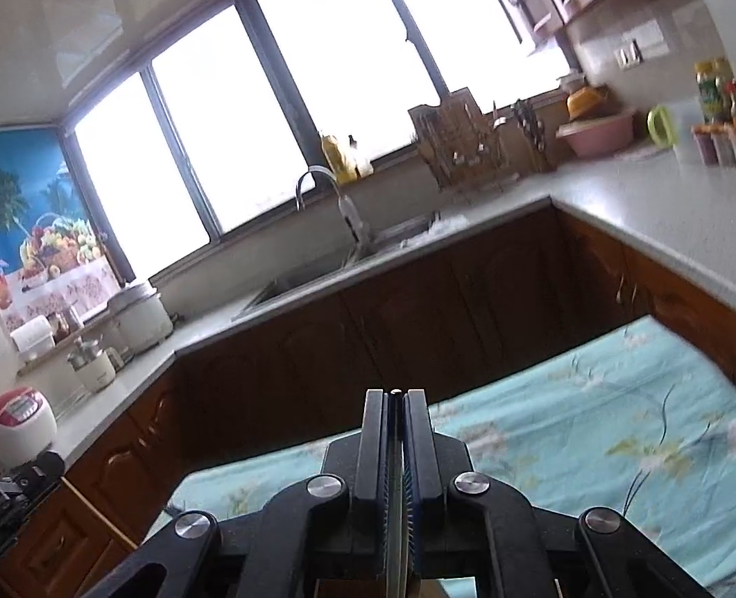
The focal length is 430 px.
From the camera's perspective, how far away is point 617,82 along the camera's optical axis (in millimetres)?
1230

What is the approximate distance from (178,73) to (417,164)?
1.242 m

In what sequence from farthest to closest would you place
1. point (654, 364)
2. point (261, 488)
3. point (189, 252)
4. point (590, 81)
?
1. point (189, 252)
2. point (590, 81)
3. point (261, 488)
4. point (654, 364)

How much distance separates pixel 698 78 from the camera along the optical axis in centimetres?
71.9

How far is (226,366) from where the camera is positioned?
4.588 ft

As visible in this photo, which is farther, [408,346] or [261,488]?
[408,346]

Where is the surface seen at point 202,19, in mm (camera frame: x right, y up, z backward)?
(-794, 1298, -1581)

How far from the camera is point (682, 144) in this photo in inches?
29.56

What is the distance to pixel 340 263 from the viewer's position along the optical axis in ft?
4.907

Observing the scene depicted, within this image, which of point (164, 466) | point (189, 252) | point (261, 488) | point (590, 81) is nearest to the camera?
point (261, 488)

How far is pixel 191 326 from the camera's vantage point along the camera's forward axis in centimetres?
170.8

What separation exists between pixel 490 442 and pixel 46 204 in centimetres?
220.4

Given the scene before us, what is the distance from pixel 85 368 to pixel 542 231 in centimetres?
163.9

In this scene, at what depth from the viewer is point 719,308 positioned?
393 millimetres

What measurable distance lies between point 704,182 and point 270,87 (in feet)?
5.489

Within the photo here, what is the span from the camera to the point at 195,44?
1.642 m

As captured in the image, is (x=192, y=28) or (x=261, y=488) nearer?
(x=261, y=488)

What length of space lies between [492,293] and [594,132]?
0.660 metres

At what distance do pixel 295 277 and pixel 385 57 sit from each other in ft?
3.227

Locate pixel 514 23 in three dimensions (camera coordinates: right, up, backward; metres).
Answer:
(0.524, 1.010, -1.258)

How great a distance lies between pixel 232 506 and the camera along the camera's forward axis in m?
0.495

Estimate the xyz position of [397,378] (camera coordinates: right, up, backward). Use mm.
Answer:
(91, -245, -1300)

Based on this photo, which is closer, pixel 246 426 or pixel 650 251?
pixel 650 251
